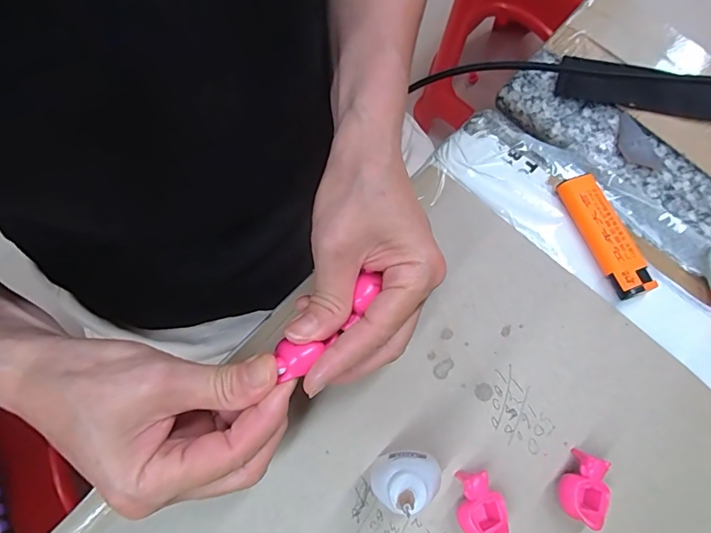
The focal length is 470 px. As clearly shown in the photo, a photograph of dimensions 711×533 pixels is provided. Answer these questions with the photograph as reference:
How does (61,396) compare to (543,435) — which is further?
(543,435)

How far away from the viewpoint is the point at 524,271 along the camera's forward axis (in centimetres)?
27.8

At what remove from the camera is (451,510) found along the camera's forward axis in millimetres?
248

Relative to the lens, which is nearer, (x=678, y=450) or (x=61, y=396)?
(x=61, y=396)

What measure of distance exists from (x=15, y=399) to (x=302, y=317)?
0.401 feet

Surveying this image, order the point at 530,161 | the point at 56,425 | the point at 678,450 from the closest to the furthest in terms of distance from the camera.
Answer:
the point at 56,425 → the point at 678,450 → the point at 530,161

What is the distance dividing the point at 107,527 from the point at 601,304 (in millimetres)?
300

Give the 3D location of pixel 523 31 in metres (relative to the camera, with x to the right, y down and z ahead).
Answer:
(0.404, -0.564, 1.088)

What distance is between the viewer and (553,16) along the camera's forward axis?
0.659m

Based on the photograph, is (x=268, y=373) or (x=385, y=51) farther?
(x=385, y=51)

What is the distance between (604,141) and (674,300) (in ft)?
0.366

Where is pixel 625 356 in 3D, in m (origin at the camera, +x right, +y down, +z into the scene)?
(0.157, 0.052, 0.259)

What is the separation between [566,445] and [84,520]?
261mm

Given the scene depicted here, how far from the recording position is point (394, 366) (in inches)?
10.62

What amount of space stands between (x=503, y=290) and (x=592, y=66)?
0.528ft

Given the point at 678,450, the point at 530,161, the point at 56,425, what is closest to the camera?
the point at 56,425

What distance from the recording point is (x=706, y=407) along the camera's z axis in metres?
0.248

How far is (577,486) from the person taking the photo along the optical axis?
0.752 feet

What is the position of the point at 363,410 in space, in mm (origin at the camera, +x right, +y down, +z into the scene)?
(5, 82, 266)

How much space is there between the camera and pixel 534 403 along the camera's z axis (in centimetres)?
25.9

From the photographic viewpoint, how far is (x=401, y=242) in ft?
0.710

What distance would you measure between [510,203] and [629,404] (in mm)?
135

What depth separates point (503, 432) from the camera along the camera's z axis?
257mm
